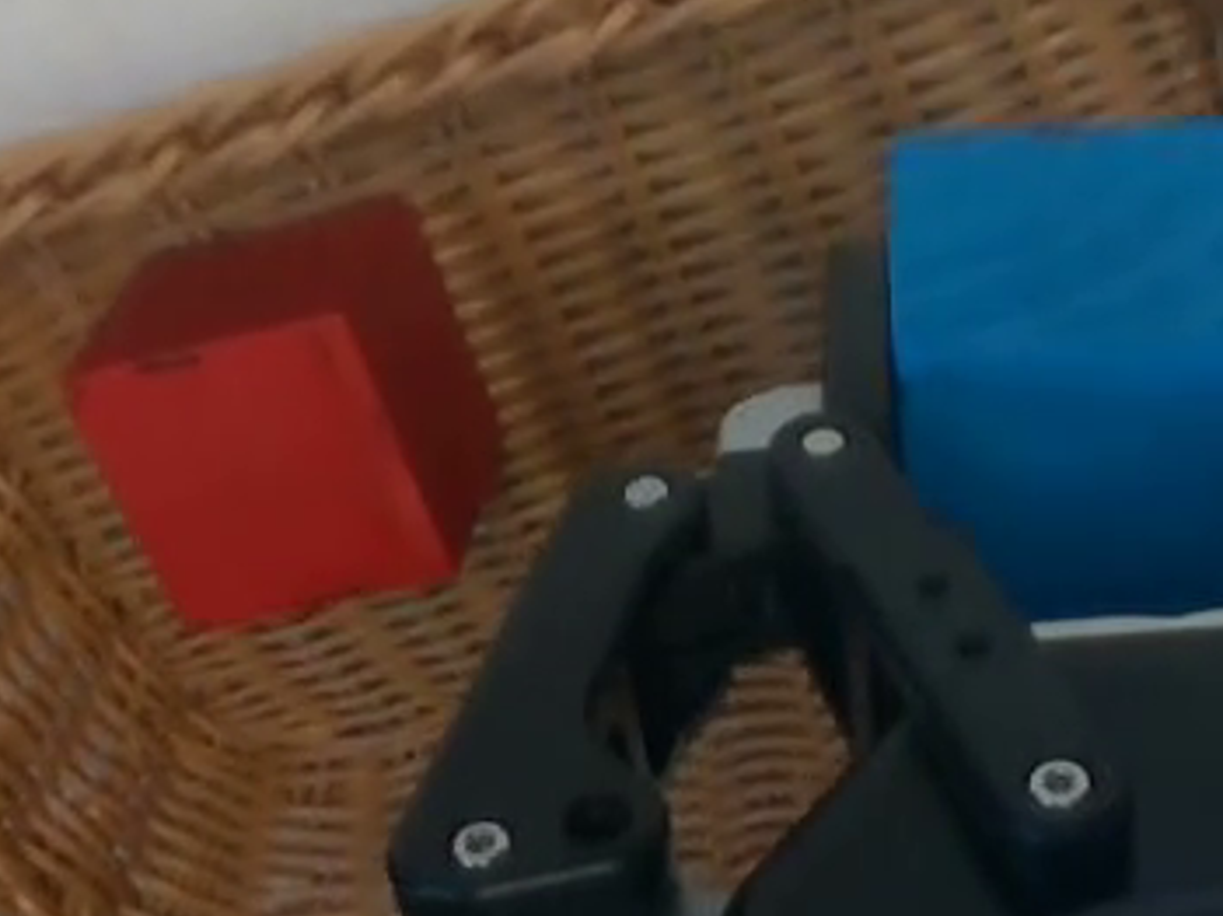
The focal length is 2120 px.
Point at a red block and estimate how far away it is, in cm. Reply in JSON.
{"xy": [284, 414], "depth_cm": 33.5}
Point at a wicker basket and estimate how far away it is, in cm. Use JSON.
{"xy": [634, 141], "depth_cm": 36.2}
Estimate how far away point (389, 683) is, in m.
0.437
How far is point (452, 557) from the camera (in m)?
0.350
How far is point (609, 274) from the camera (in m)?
0.377
